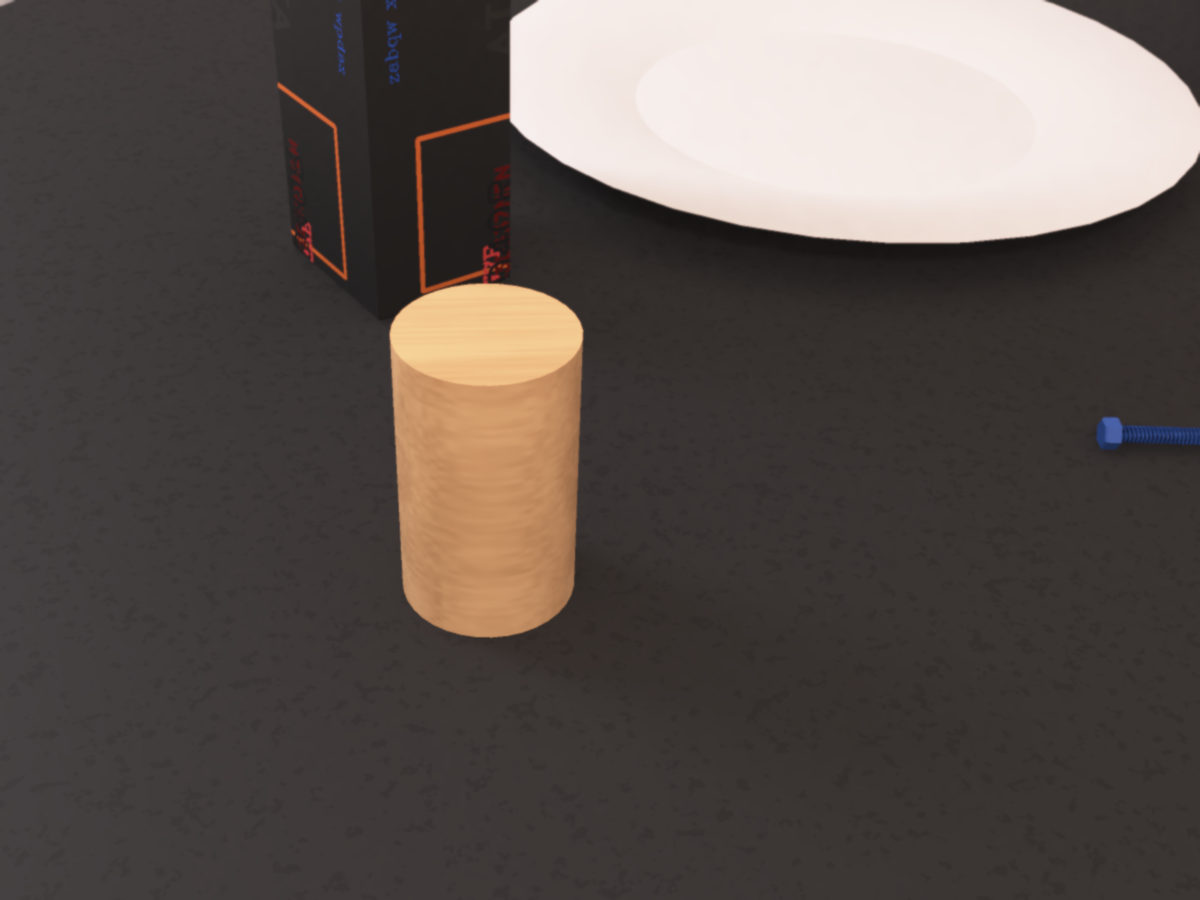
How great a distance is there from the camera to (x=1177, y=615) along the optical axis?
29.8cm

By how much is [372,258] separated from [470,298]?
0.097 metres

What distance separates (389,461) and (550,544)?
6.4cm

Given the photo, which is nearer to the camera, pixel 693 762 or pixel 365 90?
pixel 693 762

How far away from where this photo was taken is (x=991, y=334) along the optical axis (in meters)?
0.380

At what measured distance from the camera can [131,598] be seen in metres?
0.290

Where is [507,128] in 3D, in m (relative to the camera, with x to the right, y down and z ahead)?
(-0.022, -0.078, 0.368)

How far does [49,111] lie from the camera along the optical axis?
0.466 meters

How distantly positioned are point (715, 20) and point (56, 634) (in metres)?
0.340

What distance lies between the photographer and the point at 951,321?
0.385 metres

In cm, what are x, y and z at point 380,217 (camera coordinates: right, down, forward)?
(-5.2, -5.5, 35.8)

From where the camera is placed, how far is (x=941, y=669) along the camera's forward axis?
28.3 cm

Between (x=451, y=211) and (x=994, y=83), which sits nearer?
(x=451, y=211)

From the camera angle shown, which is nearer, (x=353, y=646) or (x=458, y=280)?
(x=353, y=646)

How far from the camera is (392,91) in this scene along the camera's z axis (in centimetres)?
34.3

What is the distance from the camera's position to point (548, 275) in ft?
1.299

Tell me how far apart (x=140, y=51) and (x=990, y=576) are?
346 mm
